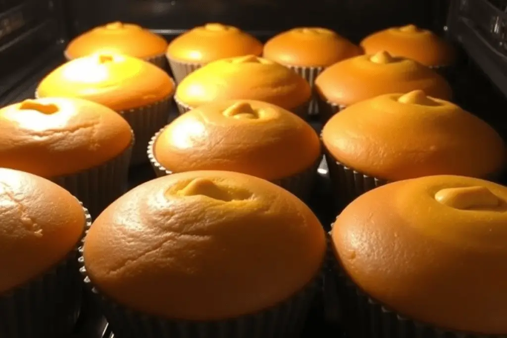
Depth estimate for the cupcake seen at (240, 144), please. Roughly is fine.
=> The depth is 36 cm.
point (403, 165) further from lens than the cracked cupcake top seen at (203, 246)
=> Yep.
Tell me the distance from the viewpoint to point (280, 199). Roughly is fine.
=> The camera is 31 cm from point (280, 199).
